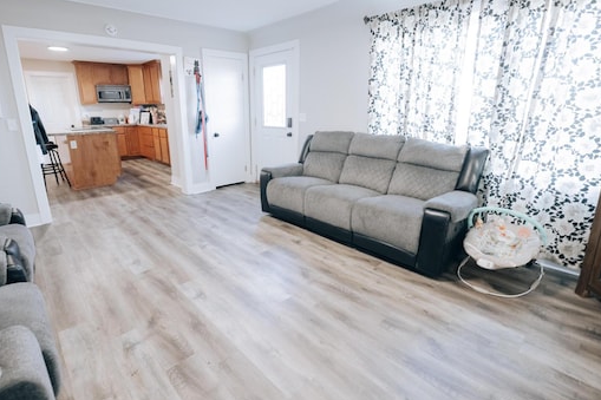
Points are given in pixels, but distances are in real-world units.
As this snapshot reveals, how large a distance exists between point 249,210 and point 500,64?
3012 millimetres

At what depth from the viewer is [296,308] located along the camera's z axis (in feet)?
6.82

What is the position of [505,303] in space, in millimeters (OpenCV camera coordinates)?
(1404, 709, 2203)

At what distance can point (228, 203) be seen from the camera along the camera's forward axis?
4.26 meters

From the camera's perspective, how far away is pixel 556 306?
7.17ft

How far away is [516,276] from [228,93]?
14.5ft

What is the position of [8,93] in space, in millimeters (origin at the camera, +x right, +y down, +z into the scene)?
(-3144, -1145, 2972)

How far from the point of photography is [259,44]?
4.72 metres

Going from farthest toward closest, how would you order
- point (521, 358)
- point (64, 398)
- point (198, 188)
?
point (198, 188) → point (521, 358) → point (64, 398)

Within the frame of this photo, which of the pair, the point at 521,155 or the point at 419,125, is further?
the point at 419,125

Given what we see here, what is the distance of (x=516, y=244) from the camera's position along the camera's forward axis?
90.1 inches

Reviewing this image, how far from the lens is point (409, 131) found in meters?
3.25

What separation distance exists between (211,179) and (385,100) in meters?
3.00

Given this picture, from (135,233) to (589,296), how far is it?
3956 mm

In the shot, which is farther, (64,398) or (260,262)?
(260,262)

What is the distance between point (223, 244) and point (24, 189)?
2.49 meters

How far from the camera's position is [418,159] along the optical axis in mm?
2963

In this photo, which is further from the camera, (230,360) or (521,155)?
(521,155)

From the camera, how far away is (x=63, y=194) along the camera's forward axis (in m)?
4.54

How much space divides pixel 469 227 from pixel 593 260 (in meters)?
0.73

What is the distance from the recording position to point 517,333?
193 cm

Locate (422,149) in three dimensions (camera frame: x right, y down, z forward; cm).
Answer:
(116, -50, 296)

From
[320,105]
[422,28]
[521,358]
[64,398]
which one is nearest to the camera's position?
[64,398]
